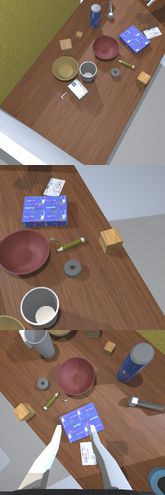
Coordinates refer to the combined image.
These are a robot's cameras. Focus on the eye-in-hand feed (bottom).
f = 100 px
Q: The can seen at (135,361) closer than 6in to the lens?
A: No
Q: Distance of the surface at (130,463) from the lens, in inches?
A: 14.3
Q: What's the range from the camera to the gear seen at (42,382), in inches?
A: 15.0
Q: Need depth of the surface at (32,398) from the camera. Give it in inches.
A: 15.6
